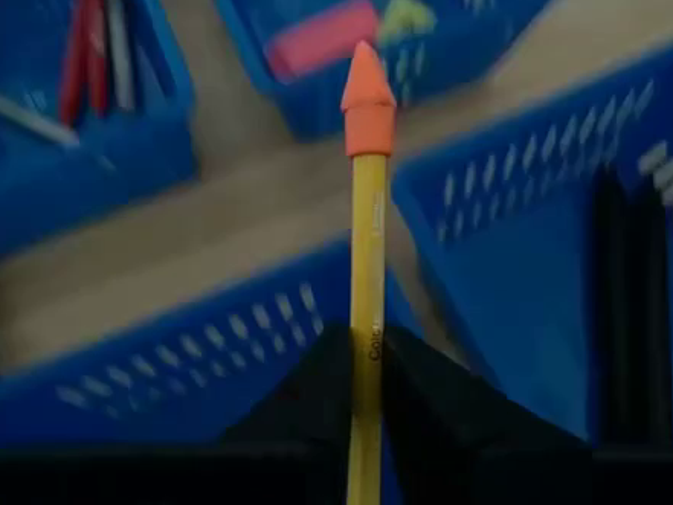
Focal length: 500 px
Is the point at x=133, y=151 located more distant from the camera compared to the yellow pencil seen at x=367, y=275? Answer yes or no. yes
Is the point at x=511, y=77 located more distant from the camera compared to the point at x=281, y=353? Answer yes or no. yes
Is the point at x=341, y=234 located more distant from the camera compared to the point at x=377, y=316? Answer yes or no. yes
